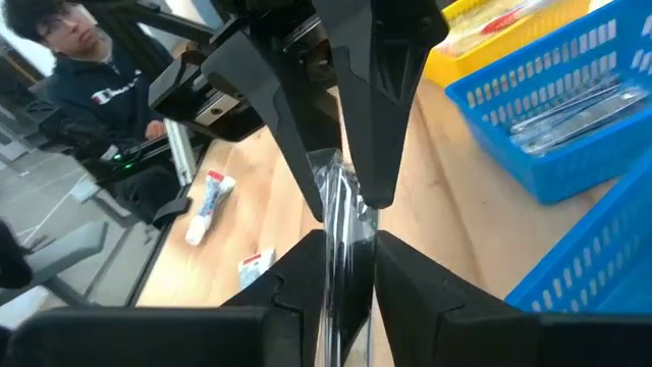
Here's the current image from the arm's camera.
Query: If the camera pans steadily, which direction, left or right, makes the toothpaste tube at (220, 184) drop out of view soonest?
Result: right
Query: Of two statements, 'the toothpaste tube is left of the centre' and 'the toothpaste tube is right of the centre', which is false, the first or the second?
Result: the second
